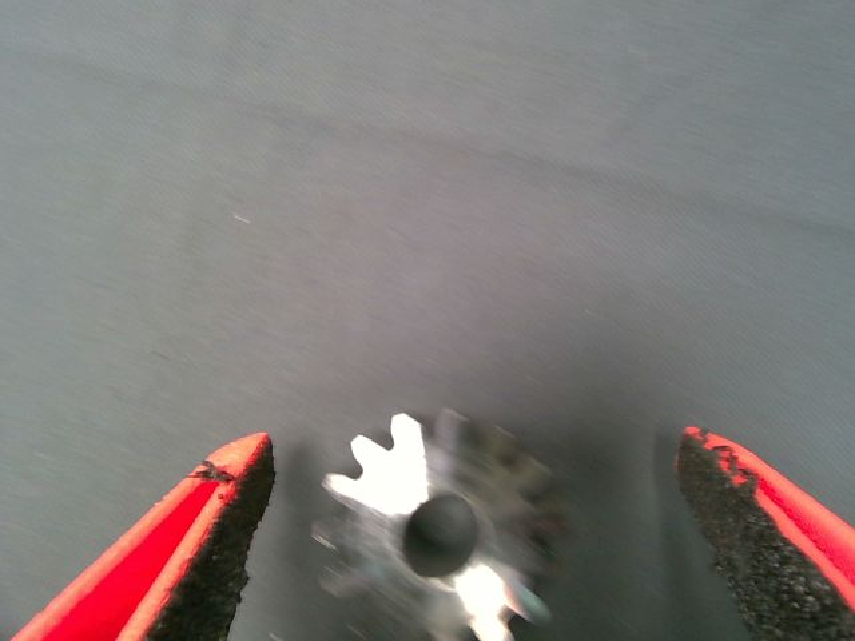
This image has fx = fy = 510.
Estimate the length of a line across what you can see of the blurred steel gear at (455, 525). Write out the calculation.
True size: about 5.0 cm
Opposite edges: (315, 525), (560, 525)
Size in the image = 560 - 315 = 245 px
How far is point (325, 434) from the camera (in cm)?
11.0
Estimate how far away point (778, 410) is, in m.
0.11
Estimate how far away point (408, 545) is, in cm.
8.9
